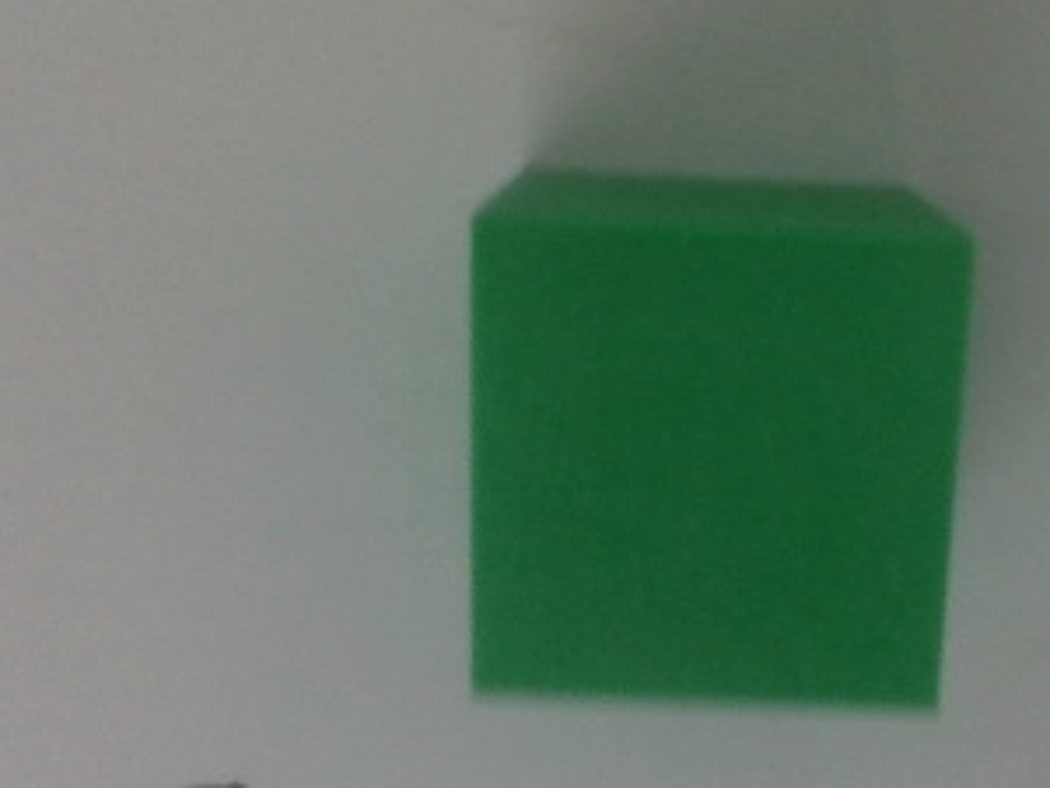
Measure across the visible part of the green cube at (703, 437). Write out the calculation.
Actual span ~ 4.7 cm
Edge pixels: (473, 429), (956, 446)
Apparent span = sqrt((956 - 473)**2 + (446 - 429)**2) = 483 px
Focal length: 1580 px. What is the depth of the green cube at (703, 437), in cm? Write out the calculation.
Distance from the camera = focal length * actual span / apparent span = 1580 * 4.7 / 483 = 15.4 cm
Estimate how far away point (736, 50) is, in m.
0.197
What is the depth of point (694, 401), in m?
0.152
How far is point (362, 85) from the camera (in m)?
0.197
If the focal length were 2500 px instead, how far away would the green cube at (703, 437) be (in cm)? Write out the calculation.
Distance from the camera = focal length * actual span / apparent span = 2500 * 4.7 / 483 = 24.3 cm
